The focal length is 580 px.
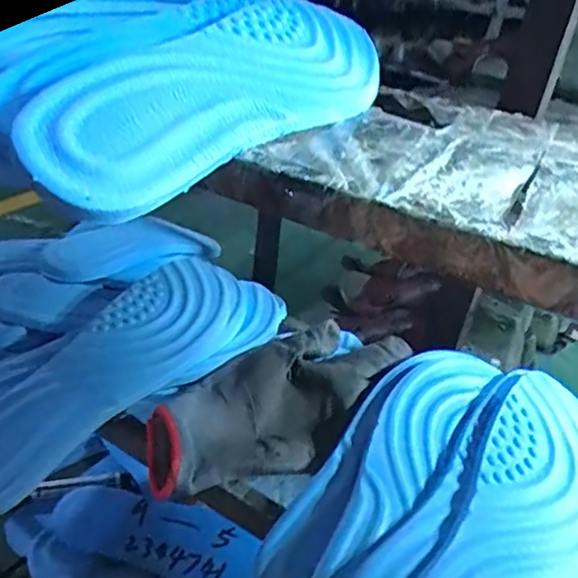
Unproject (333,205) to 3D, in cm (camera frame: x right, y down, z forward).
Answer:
(1.7, -3.2, 22.9)

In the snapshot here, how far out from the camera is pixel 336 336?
0.444 metres

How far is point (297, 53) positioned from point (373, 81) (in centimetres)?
5.7

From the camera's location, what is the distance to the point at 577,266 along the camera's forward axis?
0.619ft

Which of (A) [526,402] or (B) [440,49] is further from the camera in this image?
(B) [440,49]

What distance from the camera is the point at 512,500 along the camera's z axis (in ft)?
1.093

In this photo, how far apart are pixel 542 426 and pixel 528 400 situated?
0.019 meters

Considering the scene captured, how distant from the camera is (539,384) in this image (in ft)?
1.357

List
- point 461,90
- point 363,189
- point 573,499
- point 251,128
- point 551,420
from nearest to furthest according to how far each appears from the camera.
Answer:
1. point 363,189
2. point 251,128
3. point 573,499
4. point 551,420
5. point 461,90

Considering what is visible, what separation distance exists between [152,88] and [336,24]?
0.598ft

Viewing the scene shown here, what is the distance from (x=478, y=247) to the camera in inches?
8.00

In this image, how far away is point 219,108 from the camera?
243 mm

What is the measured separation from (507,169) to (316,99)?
0.097 m

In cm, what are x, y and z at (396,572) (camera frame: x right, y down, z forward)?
(5.3, 13.9, 28.3)

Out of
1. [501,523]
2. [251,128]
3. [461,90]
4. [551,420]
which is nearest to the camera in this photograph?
[251,128]

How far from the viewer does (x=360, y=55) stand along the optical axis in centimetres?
36.0

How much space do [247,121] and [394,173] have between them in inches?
2.60

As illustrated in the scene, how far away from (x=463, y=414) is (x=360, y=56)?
24.1 cm

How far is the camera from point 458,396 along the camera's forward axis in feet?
1.325

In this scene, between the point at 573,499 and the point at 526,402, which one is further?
the point at 526,402

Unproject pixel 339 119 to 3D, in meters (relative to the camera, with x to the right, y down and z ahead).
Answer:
(0.025, -0.086, 0.299)

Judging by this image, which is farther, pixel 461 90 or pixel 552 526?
pixel 461 90

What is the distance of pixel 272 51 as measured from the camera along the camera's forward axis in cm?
30.5
